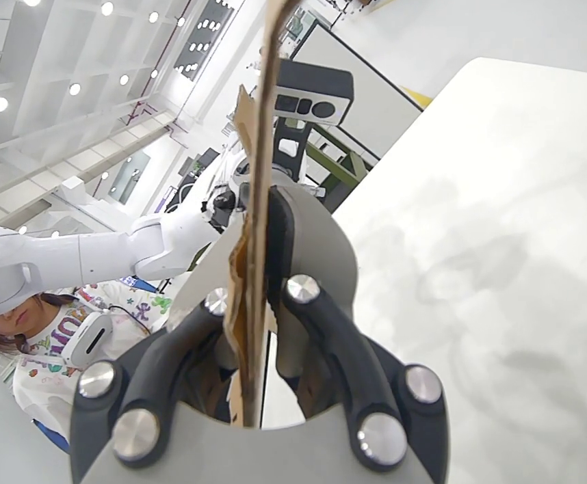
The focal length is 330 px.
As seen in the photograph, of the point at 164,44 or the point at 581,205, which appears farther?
the point at 164,44

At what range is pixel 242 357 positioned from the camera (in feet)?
0.270

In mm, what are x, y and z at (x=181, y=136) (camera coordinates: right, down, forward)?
(-2098, -1961, 5722)

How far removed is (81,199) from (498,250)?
611.1 cm

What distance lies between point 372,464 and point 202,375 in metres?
0.041

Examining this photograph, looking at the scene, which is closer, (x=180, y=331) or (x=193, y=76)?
(x=180, y=331)

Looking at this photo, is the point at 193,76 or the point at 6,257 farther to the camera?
the point at 193,76

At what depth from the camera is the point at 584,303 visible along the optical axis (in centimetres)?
22.9

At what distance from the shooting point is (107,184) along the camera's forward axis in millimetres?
5660

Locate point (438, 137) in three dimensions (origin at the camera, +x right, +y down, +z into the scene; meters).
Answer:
(0.219, -0.159, 0.487)

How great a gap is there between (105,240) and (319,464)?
60.7cm

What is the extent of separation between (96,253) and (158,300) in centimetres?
52.5

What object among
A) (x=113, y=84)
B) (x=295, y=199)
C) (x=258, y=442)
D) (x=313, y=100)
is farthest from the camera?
(x=113, y=84)

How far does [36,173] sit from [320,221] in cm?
661.8

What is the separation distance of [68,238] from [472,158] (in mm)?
634

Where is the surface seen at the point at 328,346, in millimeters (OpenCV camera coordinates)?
(7, 23, 75)

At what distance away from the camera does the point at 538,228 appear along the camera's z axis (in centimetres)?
28.7

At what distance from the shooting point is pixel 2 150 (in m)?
4.405

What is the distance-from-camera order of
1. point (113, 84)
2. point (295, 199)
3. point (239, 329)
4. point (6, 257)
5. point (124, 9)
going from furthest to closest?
point (113, 84)
point (124, 9)
point (6, 257)
point (295, 199)
point (239, 329)

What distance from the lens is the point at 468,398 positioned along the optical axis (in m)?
0.271

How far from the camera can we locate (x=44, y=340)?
849 millimetres

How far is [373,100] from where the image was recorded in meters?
1.461

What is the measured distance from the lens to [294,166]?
1.080 ft
